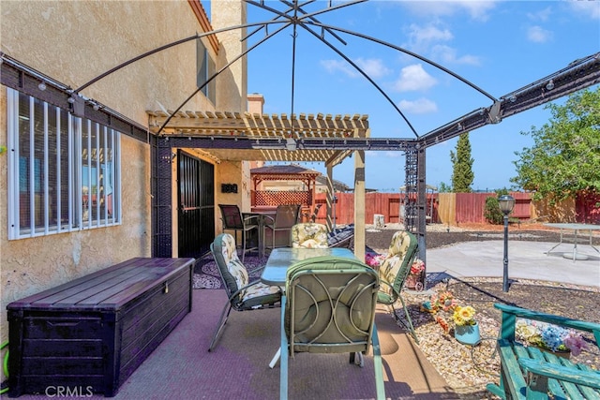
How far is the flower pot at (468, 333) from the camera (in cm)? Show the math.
Edges: (454, 334), (480, 334)
Physical size ≈ 25.7 cm
Size in the image = 480 − 454 = 26 px
Focal length ≈ 310 px
Depth = focal length × physical size ÷ size in the image = 310 × 25.7 ÷ 26 = 306.4 cm
